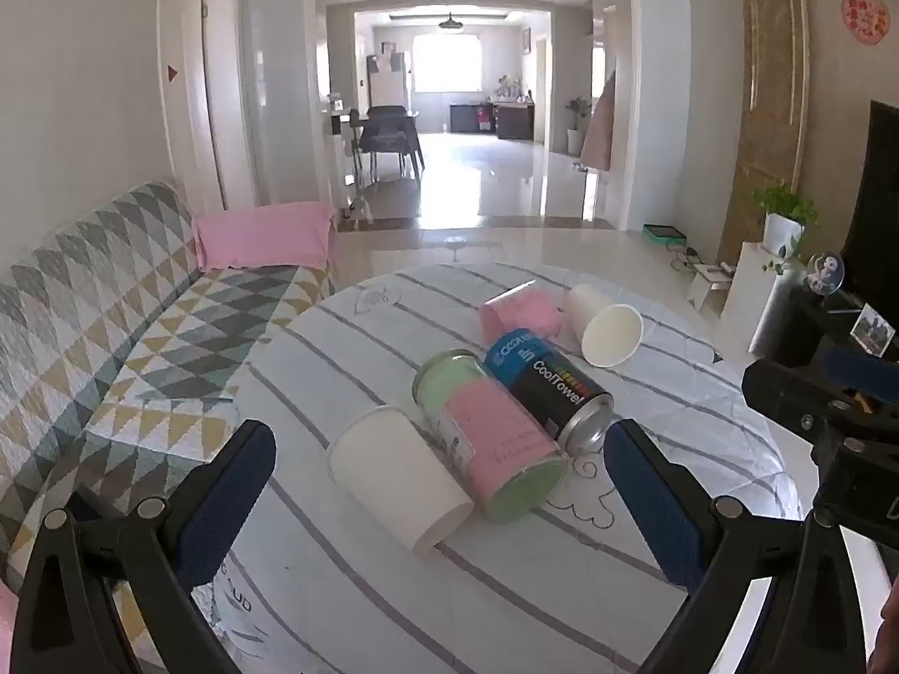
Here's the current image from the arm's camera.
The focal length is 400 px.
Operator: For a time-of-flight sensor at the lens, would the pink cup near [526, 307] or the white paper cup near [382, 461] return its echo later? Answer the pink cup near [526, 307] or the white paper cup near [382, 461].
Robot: the pink cup
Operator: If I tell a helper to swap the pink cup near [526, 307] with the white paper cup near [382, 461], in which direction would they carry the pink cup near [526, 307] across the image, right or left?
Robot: left
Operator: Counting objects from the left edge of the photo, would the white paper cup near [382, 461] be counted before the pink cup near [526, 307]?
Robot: yes
